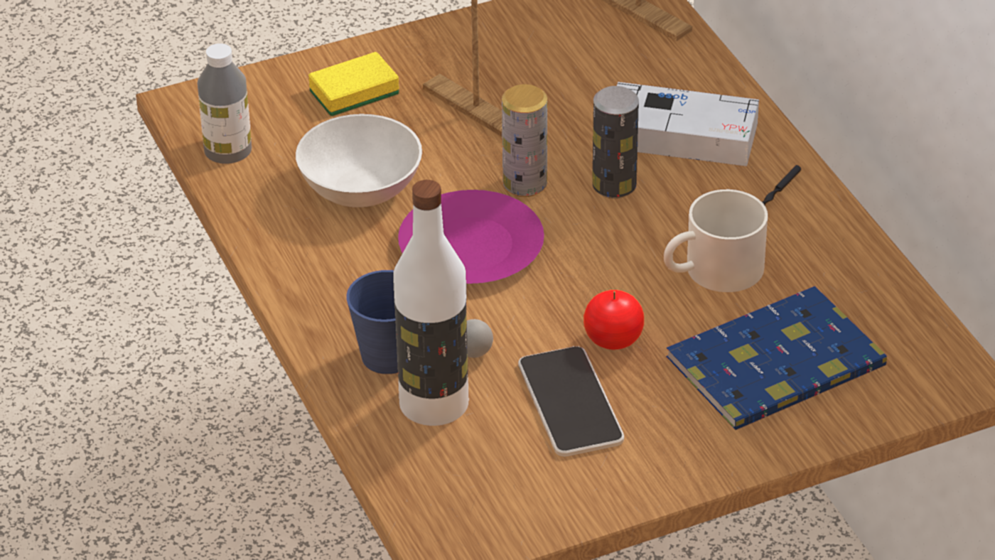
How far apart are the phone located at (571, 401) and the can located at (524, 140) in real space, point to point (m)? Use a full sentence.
Going straight from the phone located at (571, 401) to the can located at (524, 140) covers 0.37 m.
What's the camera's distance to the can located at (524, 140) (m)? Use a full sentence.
The z-distance from the camera to the can located at (524, 140) is 3.31 m.
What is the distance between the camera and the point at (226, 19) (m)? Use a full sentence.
Relative to the camera, the point at (226, 19) sits at a depth of 4.74 m.
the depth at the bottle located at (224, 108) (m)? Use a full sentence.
As far as I can tell, the bottle located at (224, 108) is 3.37 m from the camera.
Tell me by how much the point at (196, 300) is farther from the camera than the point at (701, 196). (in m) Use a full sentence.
Seen from the camera, the point at (196, 300) lies further off than the point at (701, 196) by about 0.96 m.
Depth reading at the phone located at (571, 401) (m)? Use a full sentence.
The phone located at (571, 401) sits 3.09 m from the camera.
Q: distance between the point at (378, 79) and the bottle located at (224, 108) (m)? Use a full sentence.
The point at (378, 79) and the bottle located at (224, 108) sit about 0.23 m from each other.
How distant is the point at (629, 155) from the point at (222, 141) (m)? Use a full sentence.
Measured point to point, the point at (222, 141) and the point at (629, 155) are 0.49 m apart.
